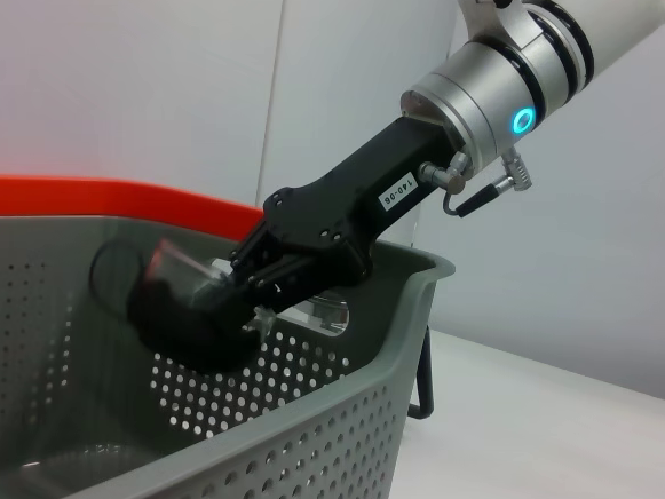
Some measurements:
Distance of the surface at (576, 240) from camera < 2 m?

yes

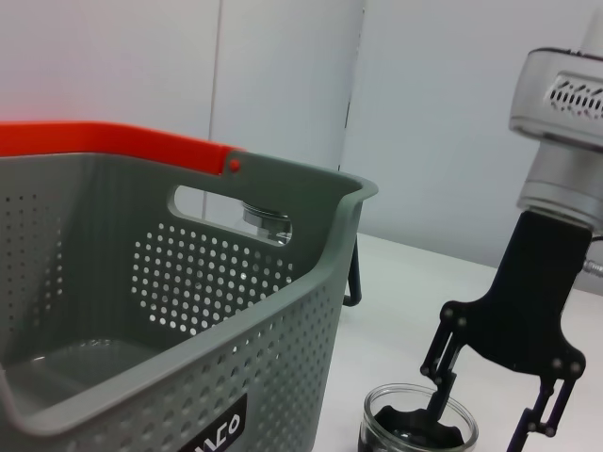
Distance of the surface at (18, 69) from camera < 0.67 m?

yes

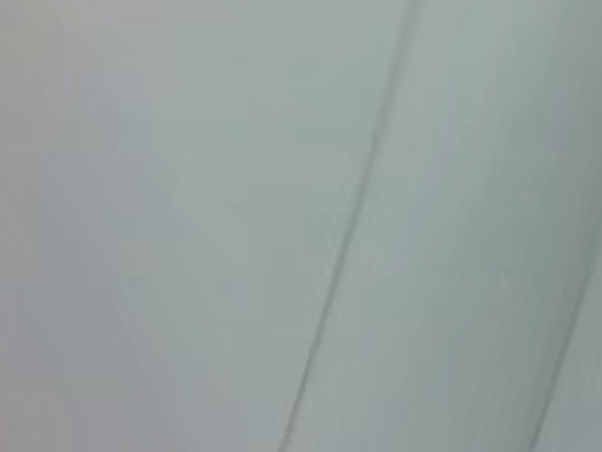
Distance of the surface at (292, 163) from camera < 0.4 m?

no

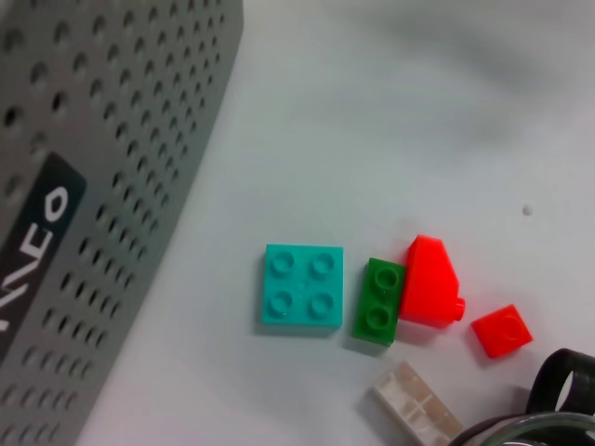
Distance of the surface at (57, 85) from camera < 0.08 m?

no

